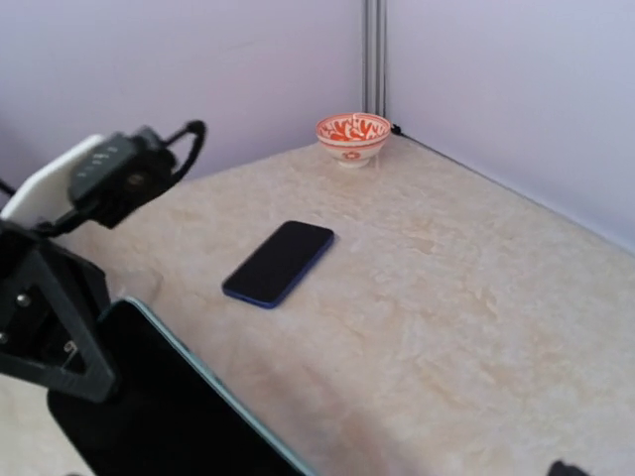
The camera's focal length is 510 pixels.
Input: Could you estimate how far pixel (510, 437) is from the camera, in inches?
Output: 14.5 in
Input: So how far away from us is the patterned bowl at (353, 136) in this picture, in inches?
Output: 31.6 in
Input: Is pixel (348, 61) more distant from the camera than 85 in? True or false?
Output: false
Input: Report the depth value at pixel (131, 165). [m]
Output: 0.238 m
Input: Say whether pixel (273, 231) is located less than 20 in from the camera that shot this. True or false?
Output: false
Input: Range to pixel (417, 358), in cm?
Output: 44.6 cm
